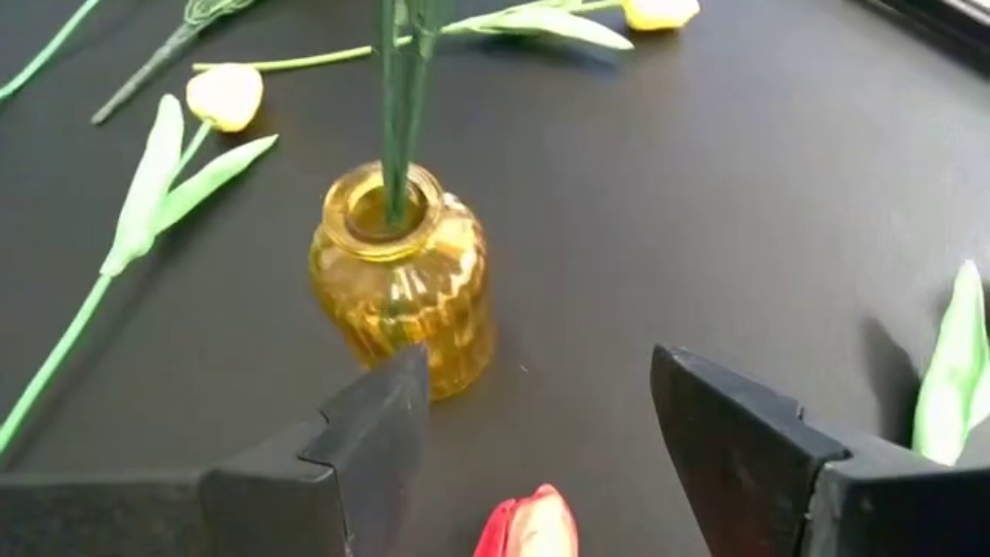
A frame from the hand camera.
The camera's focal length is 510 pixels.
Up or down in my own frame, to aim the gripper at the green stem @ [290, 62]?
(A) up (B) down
(A) up
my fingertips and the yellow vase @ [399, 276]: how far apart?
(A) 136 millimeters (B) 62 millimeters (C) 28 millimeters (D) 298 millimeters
(B) 62 millimeters
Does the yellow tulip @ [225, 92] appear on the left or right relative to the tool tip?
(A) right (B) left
(B) left
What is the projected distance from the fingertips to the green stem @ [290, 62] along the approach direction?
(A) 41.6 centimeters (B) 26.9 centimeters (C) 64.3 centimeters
(B) 26.9 centimeters
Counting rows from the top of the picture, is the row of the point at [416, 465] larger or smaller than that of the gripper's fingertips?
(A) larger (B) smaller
(A) larger
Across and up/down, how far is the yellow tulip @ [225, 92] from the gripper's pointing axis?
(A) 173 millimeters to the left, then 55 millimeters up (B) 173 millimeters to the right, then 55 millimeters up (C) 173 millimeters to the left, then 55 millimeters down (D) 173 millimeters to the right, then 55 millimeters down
(A) 173 millimeters to the left, then 55 millimeters up
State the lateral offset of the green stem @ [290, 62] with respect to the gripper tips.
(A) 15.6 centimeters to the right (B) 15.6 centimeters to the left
(B) 15.6 centimeters to the left
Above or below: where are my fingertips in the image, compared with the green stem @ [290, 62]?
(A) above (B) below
(B) below
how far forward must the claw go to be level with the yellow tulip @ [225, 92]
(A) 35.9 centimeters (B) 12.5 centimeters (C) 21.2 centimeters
(C) 21.2 centimeters
